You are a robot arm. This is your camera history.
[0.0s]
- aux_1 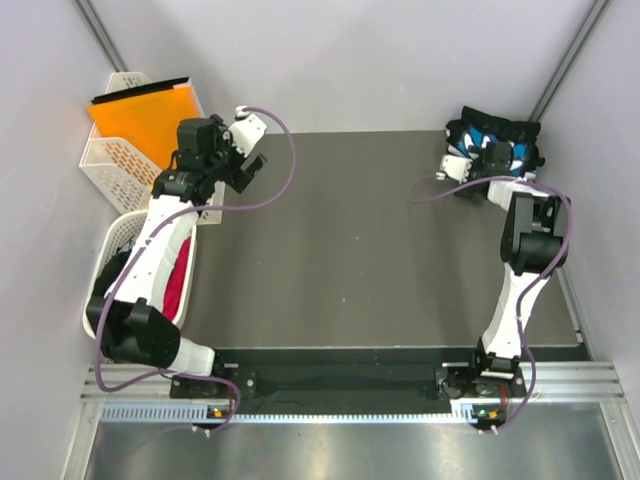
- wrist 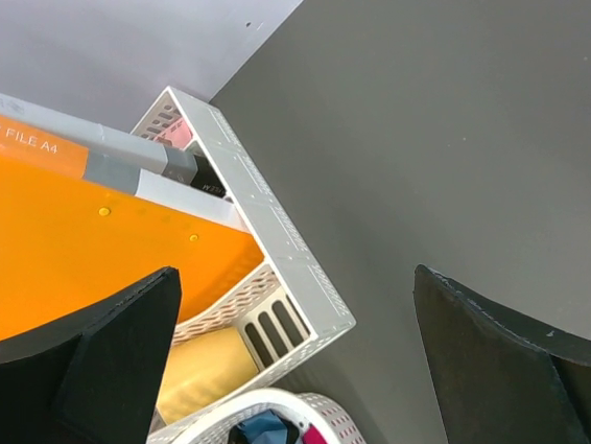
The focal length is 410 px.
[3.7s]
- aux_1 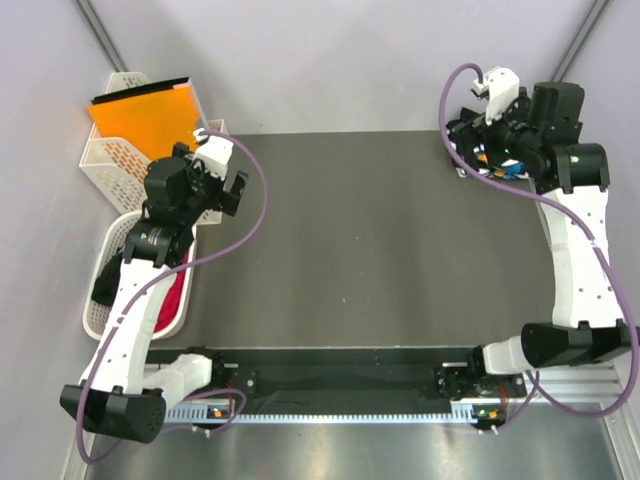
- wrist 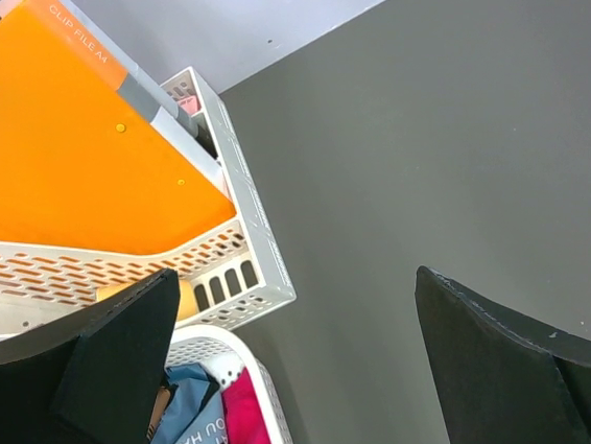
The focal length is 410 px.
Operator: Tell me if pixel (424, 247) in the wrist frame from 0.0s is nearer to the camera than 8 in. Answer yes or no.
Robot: no
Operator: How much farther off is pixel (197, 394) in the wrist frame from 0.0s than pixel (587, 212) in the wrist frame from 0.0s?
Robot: 3 in.
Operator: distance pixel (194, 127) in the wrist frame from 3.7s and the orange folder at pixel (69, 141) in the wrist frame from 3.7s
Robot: They're about 6 in apart.
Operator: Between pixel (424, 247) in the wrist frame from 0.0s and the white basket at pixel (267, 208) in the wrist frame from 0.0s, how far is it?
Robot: My estimate is 7 in.
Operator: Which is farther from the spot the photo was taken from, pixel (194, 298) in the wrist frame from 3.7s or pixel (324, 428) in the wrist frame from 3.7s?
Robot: Pixel (194, 298) in the wrist frame from 3.7s is the more distant one.
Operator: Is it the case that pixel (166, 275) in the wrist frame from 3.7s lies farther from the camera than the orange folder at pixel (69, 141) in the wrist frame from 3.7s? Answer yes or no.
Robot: no
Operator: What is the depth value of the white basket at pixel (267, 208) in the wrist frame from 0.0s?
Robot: Its depth is about 17 in.
